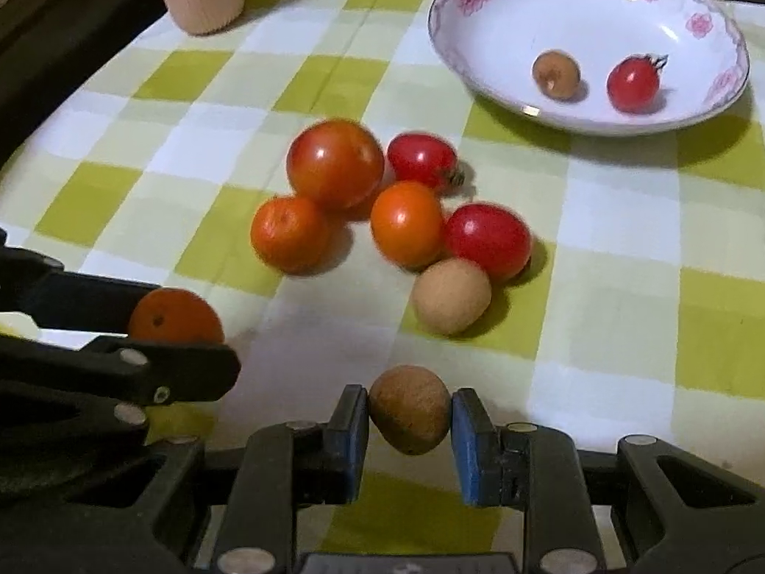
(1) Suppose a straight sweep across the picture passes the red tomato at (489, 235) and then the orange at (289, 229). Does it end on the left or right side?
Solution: Left
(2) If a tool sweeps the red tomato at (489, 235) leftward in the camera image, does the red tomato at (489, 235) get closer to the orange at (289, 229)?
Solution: Yes
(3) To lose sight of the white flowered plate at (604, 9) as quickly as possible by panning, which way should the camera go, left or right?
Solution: Left
